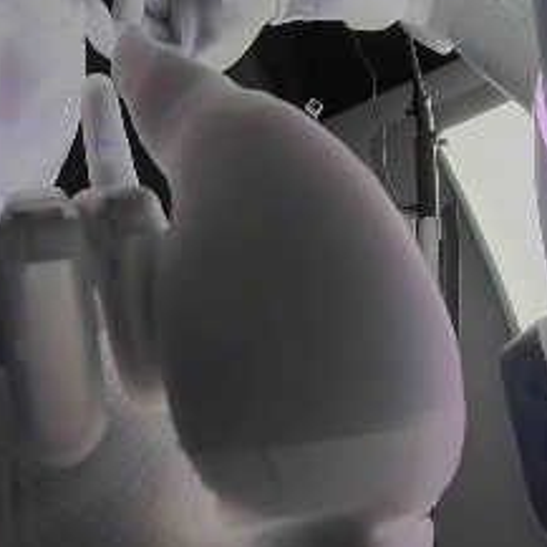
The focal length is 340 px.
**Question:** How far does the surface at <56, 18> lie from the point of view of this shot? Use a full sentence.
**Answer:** Seen from the camera, the surface at <56, 18> lies at a depth of 4.0 inches.

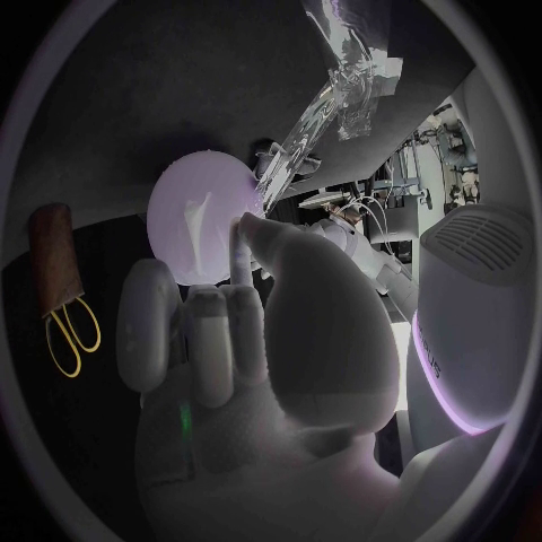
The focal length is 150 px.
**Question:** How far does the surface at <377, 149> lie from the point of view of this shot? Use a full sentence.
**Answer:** Seen from the camera, the surface at <377, 149> lies at a depth of 10.3 inches.

